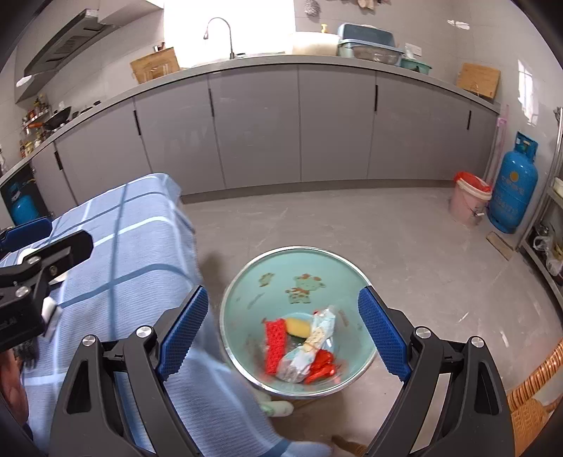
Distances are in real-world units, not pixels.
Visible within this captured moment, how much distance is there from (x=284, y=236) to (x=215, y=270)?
0.344 m

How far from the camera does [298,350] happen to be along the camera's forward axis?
0.332 metres

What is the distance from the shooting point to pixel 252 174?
114.6 centimetres

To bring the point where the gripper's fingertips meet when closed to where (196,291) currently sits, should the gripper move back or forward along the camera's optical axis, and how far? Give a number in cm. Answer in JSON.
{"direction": "back", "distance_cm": 2.7}

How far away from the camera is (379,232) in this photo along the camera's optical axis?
0.971 m

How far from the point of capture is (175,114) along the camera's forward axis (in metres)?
0.878

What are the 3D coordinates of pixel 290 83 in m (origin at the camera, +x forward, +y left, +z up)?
(0.848, -0.038, 0.692)

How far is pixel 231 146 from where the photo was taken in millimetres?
1029

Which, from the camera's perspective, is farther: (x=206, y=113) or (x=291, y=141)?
(x=291, y=141)

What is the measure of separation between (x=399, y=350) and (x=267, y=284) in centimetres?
31.5

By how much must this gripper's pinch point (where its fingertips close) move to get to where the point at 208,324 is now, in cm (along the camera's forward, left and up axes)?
(8.4, 8.2, -6.6)

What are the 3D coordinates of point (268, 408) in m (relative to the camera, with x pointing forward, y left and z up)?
(0.196, 0.016, -0.212)

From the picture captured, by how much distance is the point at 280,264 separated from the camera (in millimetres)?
347

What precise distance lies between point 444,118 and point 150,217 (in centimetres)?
154.4

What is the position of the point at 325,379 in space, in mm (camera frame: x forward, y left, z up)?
(280, -69, -235)

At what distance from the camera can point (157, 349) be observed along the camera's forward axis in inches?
2.42

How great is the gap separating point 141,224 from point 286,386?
1.014 ft

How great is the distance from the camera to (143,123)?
2.844 ft

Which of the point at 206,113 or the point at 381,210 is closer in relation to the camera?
the point at 206,113

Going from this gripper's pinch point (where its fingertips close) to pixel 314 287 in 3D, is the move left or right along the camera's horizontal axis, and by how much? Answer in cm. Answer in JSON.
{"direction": "right", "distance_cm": 6.0}

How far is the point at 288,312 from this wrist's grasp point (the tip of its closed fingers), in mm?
370

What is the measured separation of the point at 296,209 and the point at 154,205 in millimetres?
881

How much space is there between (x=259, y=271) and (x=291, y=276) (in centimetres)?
6.9

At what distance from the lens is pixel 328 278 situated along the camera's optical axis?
359 mm

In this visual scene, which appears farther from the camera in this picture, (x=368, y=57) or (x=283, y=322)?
(x=368, y=57)

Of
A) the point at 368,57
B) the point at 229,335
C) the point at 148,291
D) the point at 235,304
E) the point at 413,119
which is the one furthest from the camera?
the point at 413,119

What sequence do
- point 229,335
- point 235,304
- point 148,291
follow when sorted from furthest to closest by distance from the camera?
point 235,304 > point 229,335 > point 148,291
